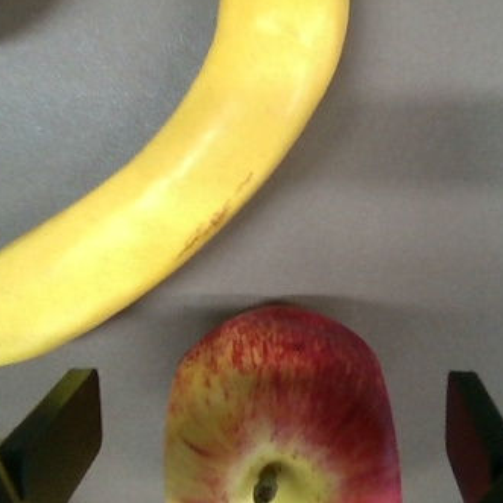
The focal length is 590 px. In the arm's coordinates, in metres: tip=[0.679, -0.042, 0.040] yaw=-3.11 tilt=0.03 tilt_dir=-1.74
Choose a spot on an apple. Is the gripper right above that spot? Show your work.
Apple: at (283, 426)
Going straight down, the gripper lands at: (273, 404)
Offset right in the picture ≈ 0.004 m
Offset up in the picture ≈ 0.002 m
Picture right, in the arm's axes = (cos(yaw), sin(yaw)) = (cos(-3.11), sin(-3.11)) = (-1.000, -0.032)
Picture up, in the arm's axes = (-sin(yaw), cos(yaw)) = (0.032, -1.000)
Move = offset right · picture right + offset up · picture up = 0.004 · (-1.000, -0.032) + 0.002 · (0.032, -1.000) = (-0.004, -0.002) m
Goal = tip + move = (0.679, -0.042) + (-0.004, -0.002) = (0.675, -0.044) m
Length of the move = √((-0.004)² + (-0.002)²) = 0.004 m
Lined up (within 0.02 m)? 0.004 < 0.02, so yes
